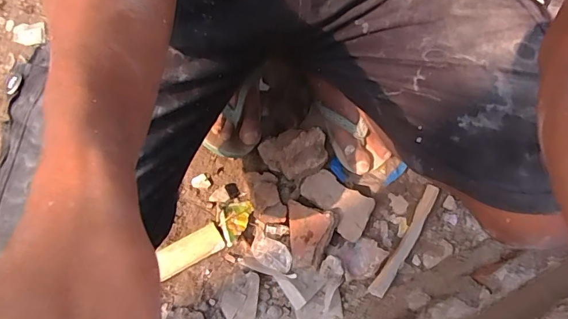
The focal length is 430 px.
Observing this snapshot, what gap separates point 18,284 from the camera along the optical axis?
0.12 m

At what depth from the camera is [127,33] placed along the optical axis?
9.24 inches

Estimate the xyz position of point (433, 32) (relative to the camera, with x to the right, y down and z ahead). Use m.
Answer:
(0.129, -0.110, 0.380)

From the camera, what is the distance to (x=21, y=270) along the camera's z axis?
12.8 cm

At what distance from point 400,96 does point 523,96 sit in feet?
0.32

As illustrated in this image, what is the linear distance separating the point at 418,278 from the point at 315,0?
41.3 cm

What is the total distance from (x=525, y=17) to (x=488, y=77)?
0.247ft

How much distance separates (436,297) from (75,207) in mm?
538

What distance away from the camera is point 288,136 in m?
0.67

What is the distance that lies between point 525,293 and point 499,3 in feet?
1.03

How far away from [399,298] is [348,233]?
4.40 inches

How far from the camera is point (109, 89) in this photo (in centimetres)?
20.0

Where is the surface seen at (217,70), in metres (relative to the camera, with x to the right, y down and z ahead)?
(-0.063, -0.084, 0.403)

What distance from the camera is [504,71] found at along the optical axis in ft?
1.11

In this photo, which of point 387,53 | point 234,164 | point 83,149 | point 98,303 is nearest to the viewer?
point 98,303

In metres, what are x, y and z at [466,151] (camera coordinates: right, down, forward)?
(0.142, -0.006, 0.339)

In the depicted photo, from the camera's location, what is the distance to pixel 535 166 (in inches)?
12.08

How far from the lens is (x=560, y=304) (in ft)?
1.19

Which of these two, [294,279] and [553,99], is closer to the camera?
[553,99]

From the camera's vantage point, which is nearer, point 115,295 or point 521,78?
point 115,295

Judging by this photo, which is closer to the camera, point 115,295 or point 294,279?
point 115,295

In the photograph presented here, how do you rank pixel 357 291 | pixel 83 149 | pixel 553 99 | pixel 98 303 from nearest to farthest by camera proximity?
pixel 98 303 < pixel 83 149 < pixel 553 99 < pixel 357 291

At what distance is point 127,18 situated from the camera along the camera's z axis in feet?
0.80
